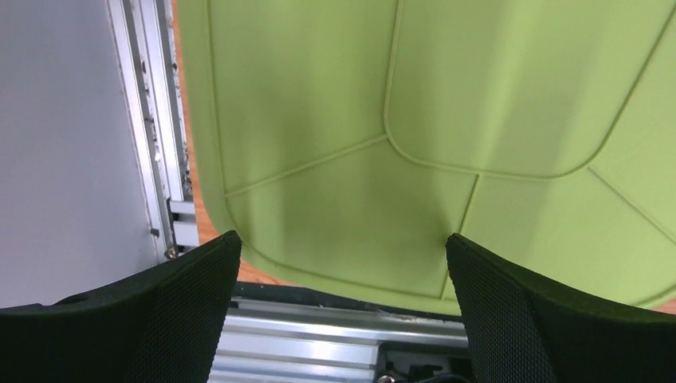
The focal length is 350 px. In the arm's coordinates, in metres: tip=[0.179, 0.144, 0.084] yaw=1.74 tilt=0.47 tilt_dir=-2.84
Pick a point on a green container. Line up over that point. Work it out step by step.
Green container: at (409, 121)
Where the gripper would land: (342, 237)
Gap right in the image ≈ 0.025 m
Gap up in the image ≈ 0.052 m
Image right, in the arm's axes = (cos(yaw), sin(yaw)) = (cos(1.74), sin(1.74)) = (-0.168, 0.986)
Image up, in the arm's axes = (-sin(yaw), cos(yaw)) = (-0.986, -0.168)
Move = gap right * image right + gap up * image up = 0.025 * (-0.168, 0.986) + 0.052 * (-0.986, -0.168) = (-0.055, 0.016) m
Goal = tip + move = (0.179, 0.144) + (-0.055, 0.016) = (0.124, 0.160) m
Distance to move = sqrt((-0.055)^2 + 0.016^2) = 0.057 m
Lined up before moving (within 0.02 m)? 0.057 >= 0.02, so no
